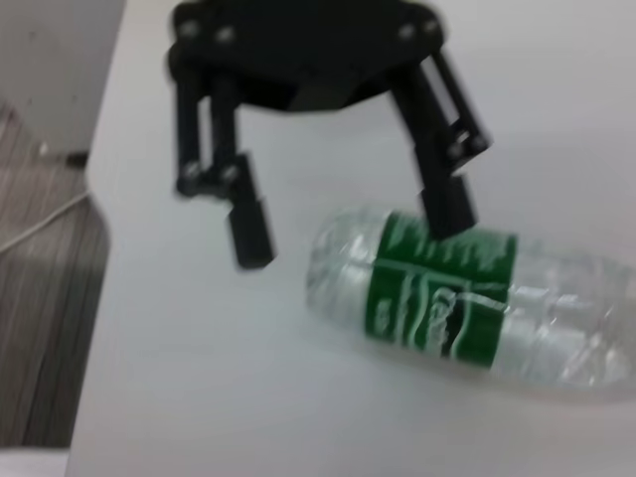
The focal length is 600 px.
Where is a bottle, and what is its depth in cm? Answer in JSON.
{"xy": [531, 310], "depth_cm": 23.5}
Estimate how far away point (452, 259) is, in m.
0.239
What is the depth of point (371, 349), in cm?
28.4
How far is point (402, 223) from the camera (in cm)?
25.4
